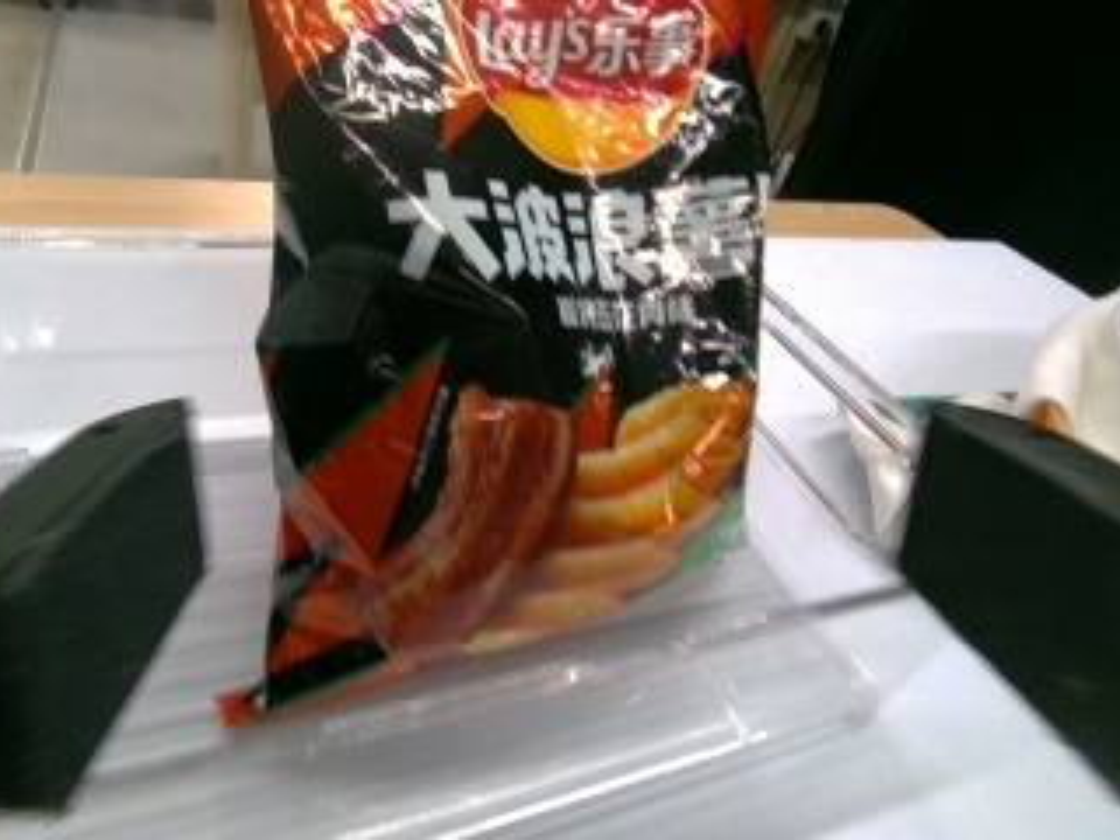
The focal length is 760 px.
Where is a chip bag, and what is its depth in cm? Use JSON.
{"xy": [505, 341], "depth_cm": 15.8}
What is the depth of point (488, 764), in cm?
20.0
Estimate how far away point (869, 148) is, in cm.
145.0
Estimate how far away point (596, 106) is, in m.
0.168
